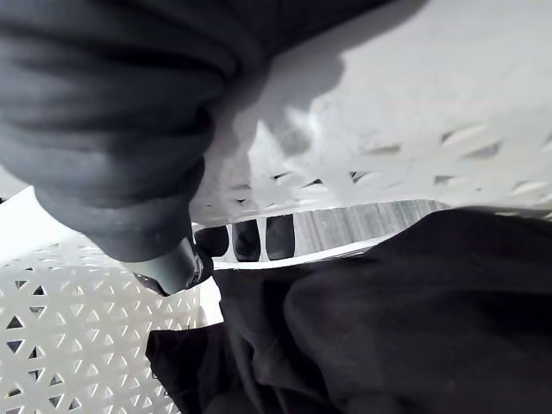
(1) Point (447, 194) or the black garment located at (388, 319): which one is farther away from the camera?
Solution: The black garment located at (388, 319) is farther.
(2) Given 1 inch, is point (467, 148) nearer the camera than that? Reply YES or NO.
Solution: NO
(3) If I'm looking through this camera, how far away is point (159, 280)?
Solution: 3.1 inches from the camera.
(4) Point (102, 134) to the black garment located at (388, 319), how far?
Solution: About 4.5 inches apart.
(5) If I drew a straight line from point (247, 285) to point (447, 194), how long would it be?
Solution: approx 4.3 inches
